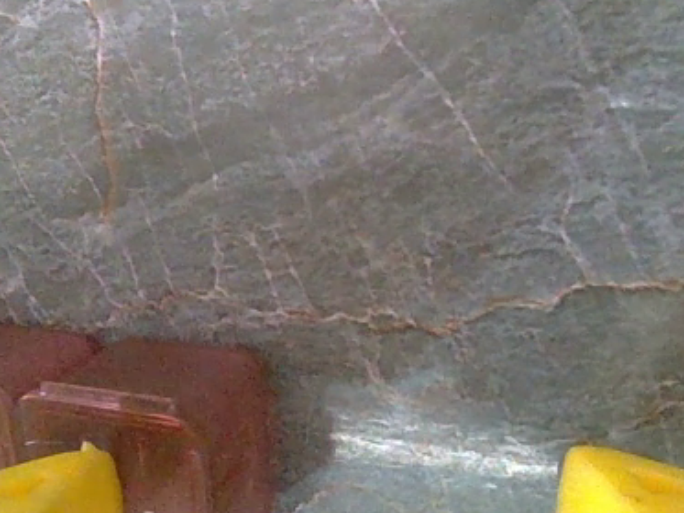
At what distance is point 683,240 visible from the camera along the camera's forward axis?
0.281 feet

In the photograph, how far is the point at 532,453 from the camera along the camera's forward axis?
0.10 m

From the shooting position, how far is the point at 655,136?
3.27 inches

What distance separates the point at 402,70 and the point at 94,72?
0.05 meters

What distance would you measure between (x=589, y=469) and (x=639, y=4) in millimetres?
54

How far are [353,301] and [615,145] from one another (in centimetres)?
4.0

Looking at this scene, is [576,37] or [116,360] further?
[116,360]

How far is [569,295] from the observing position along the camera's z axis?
92 mm

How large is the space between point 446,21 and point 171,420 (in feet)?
0.20

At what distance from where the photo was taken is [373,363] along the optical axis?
0.10m

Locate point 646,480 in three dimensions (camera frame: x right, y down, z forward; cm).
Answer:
(3.4, 2.5, 8.2)

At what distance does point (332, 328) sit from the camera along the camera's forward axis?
104 mm

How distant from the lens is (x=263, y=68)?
9.5 cm

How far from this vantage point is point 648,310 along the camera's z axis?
89 mm

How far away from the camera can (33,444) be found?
96 millimetres

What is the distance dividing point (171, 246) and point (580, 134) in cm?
6.0

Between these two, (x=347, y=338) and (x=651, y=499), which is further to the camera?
(x=347, y=338)

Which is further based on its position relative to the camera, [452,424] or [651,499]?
[452,424]

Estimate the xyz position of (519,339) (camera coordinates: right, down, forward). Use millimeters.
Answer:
(23, 11, 96)

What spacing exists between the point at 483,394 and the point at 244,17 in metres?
0.06

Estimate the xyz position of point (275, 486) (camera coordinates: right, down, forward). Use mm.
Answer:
(-10, 36, 115)
